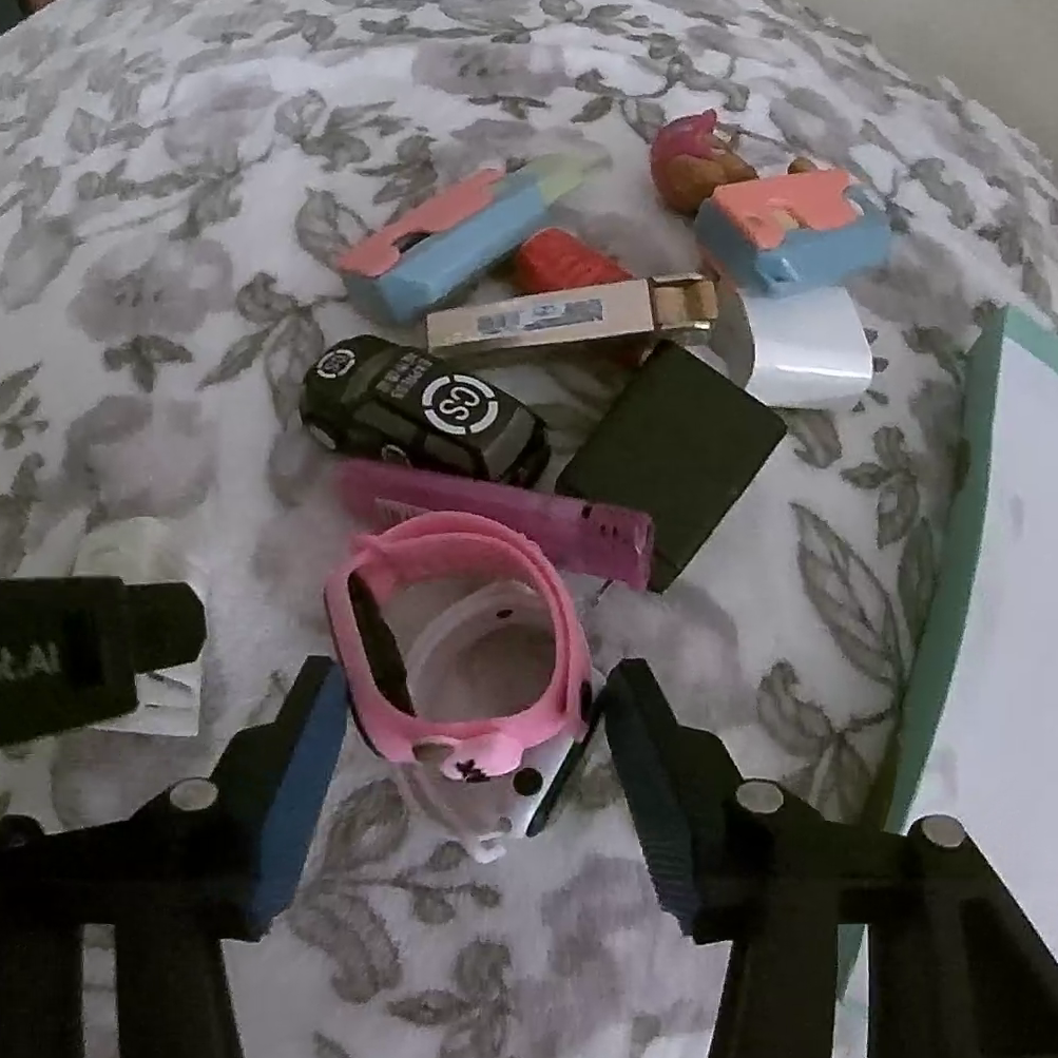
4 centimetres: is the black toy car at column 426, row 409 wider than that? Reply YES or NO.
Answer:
NO.
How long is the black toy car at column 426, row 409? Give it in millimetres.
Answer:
69 millimetres.
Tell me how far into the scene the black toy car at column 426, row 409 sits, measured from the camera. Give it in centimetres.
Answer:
15.9 centimetres.
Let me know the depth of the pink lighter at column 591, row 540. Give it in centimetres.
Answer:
13.9 centimetres.
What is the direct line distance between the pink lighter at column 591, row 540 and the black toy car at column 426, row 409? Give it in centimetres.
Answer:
5.2 centimetres.
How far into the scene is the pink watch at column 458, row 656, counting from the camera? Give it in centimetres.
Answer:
14.1 centimetres.
